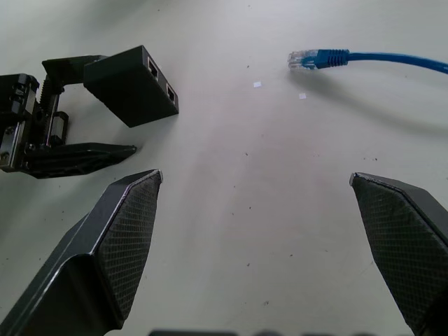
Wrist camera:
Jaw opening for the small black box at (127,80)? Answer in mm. My estimate is 46 mm.
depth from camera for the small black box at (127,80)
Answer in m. 0.179 m.
